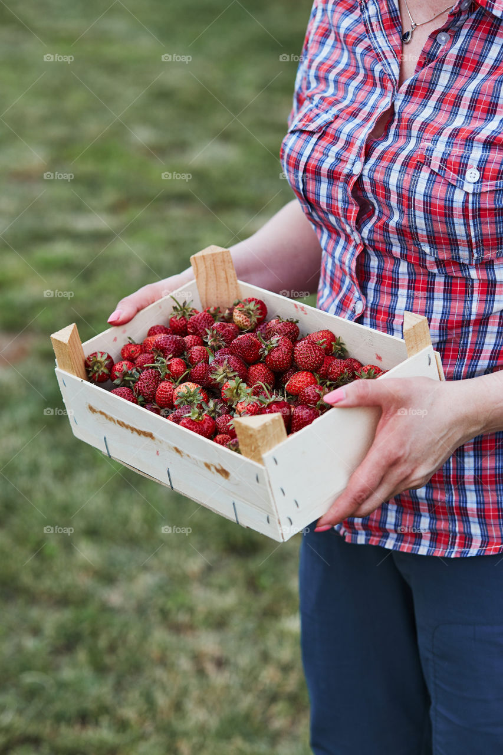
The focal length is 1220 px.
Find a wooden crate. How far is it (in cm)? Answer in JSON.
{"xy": [266, 449], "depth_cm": 111.9}
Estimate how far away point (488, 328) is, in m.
1.194
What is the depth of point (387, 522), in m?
1.269
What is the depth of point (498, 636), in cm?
123.5
